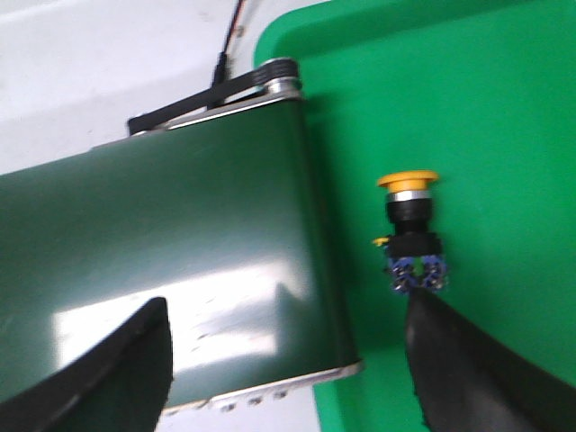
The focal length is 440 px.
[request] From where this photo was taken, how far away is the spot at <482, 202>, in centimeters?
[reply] The depth is 30.2cm.
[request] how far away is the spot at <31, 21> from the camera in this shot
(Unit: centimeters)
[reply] Its depth is about 36.6cm.
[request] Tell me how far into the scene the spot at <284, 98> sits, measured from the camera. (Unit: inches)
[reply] It's 10.2in away.
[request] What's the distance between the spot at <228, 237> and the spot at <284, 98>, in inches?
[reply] Roughly 3.4in in a straight line.
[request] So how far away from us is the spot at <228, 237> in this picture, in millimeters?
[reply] 247mm from the camera.
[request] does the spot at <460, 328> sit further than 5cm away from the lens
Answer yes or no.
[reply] yes
